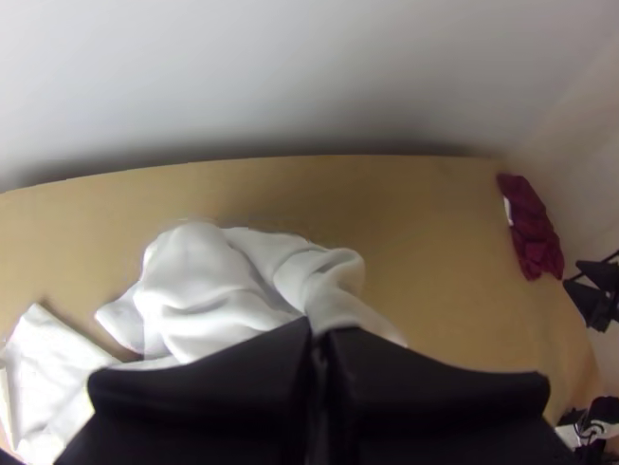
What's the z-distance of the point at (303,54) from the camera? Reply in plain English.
In camera coordinates, the point at (303,54) has a depth of 490 mm.
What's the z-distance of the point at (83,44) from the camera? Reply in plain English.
In camera coordinates, the point at (83,44) has a depth of 329 mm.
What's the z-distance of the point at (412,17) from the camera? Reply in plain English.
In camera coordinates, the point at (412,17) has a depth of 462 mm.
